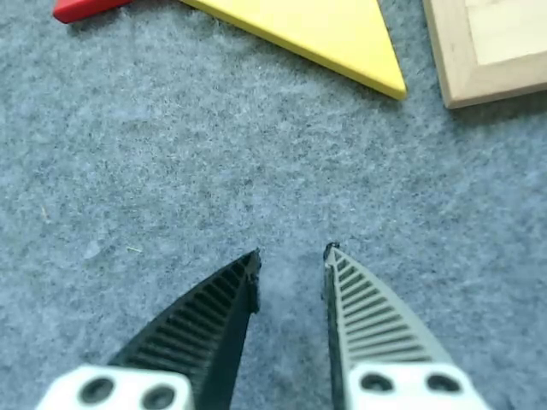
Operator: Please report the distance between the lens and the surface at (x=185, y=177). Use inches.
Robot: 5.6 in
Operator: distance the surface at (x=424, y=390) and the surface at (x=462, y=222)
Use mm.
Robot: 69 mm
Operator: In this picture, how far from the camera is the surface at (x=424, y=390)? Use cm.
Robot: 6.9 cm
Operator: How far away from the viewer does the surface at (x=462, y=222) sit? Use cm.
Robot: 12.3 cm
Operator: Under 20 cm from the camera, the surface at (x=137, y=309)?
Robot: yes
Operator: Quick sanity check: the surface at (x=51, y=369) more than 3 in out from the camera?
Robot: yes
